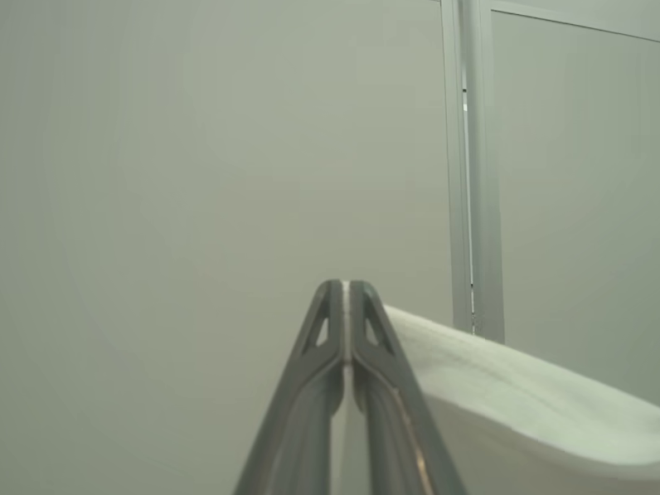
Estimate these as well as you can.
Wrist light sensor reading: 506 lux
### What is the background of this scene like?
The background is made of plain, pale grey-green panels with a metal-looking frame between them.

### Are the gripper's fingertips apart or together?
The fingertips are close together.

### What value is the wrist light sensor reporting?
The wrist light sensor is reporting 506 lux.

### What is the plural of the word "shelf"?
Shelves

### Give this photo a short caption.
Gripper holding white fabric

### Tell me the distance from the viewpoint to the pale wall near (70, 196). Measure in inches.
16.7 inches

